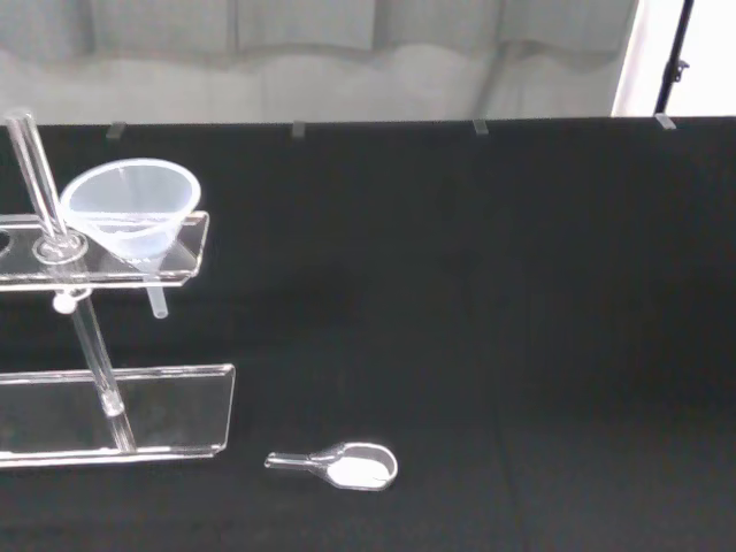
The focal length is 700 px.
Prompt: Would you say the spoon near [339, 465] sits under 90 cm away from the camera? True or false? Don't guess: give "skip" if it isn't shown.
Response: true

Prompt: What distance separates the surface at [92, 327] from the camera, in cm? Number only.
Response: 54.2

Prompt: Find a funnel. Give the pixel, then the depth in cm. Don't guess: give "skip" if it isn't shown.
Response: [130, 209], 50.7 cm

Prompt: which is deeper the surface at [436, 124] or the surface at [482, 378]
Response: surface at [436, 124]

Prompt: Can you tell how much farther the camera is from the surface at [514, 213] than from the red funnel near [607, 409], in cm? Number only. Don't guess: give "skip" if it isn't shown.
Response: skip

